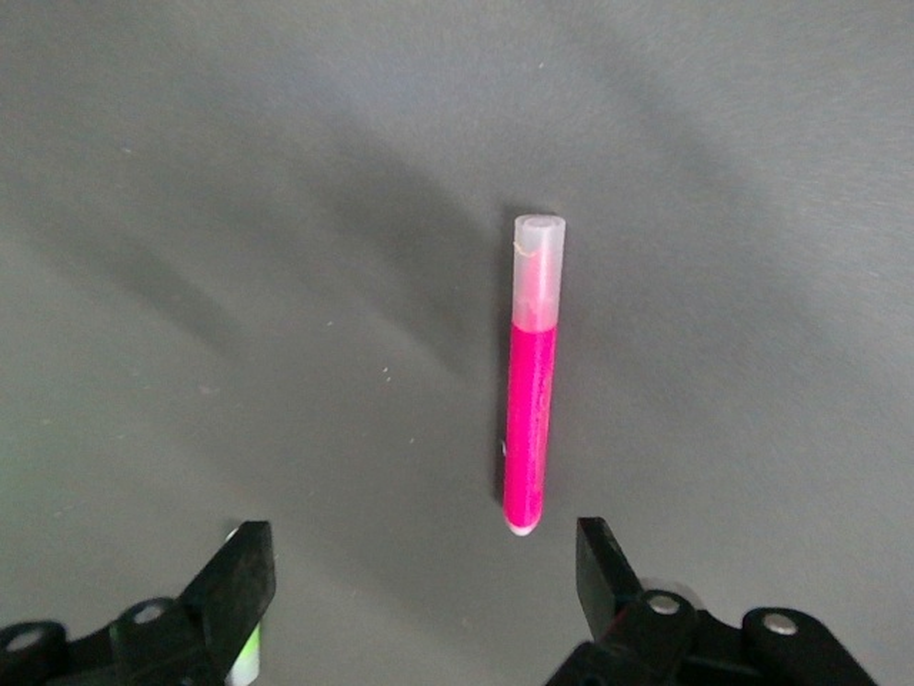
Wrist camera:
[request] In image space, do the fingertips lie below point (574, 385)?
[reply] yes
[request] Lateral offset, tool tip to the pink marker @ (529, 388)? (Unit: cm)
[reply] 3 cm right
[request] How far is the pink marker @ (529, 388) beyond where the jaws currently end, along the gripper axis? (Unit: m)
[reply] 0.04 m
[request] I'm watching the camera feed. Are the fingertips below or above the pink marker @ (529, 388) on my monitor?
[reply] below
